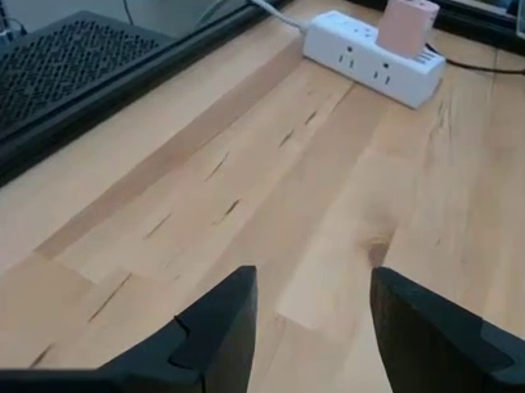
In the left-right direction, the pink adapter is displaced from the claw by 10.3 cm to the right.
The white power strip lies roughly 33.6 cm from the fingertips.
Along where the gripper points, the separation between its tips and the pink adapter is 29.8 cm.
